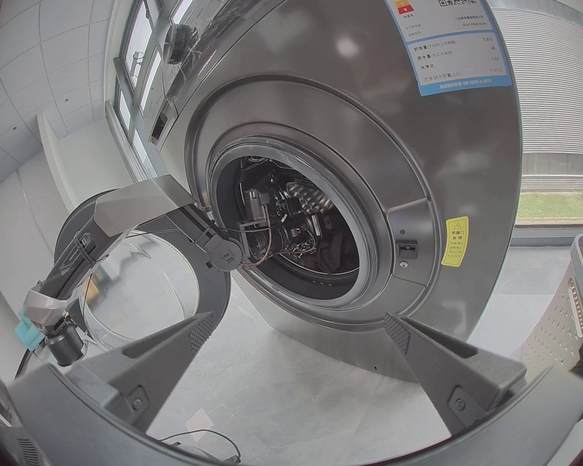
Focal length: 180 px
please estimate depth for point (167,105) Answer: ~23.1 cm.
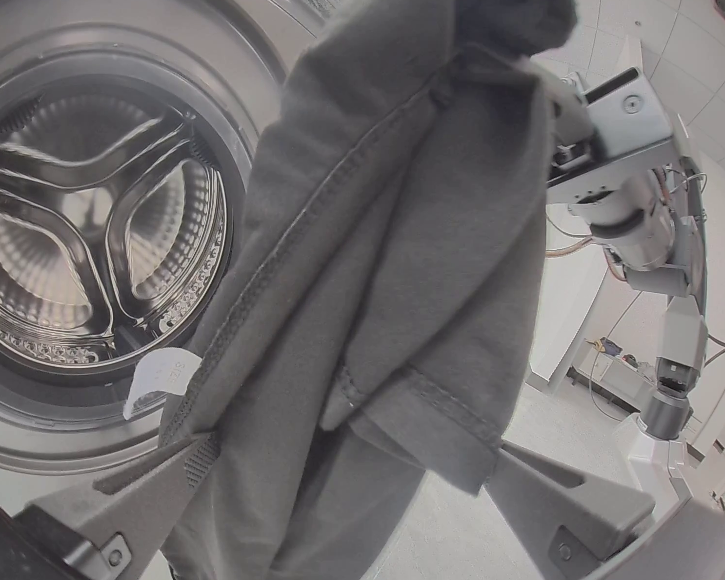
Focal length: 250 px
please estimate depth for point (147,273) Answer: ~40.0 cm.
